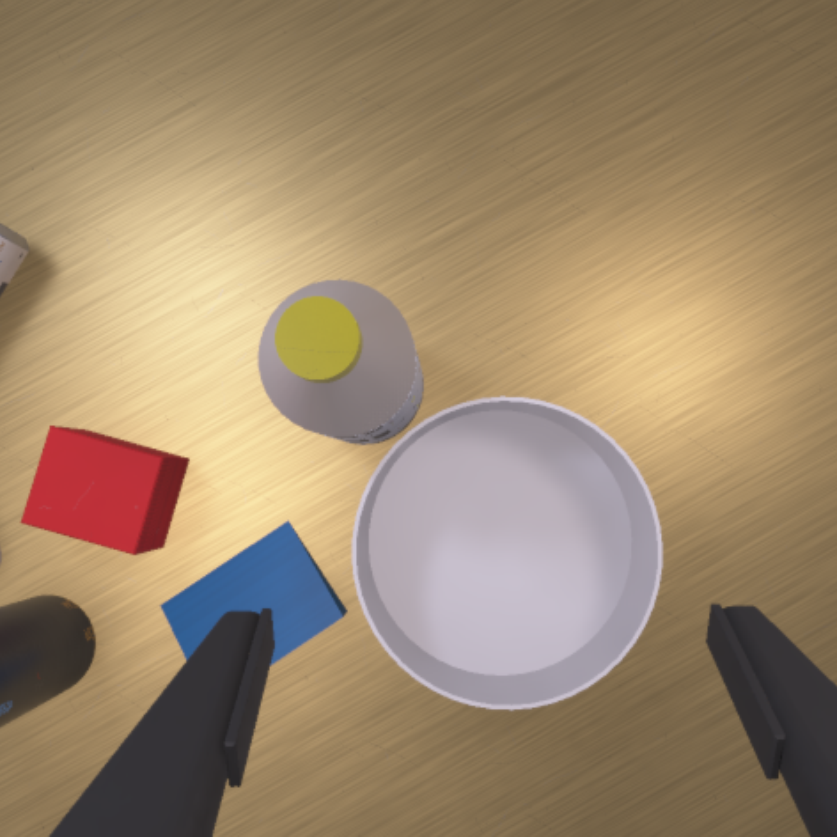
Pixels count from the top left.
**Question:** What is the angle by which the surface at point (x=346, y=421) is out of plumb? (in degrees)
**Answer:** 28

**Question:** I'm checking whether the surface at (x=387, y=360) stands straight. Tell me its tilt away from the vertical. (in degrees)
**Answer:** 28

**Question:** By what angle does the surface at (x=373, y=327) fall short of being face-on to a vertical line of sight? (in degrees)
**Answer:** 62

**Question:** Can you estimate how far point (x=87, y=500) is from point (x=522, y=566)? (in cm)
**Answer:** 22.6

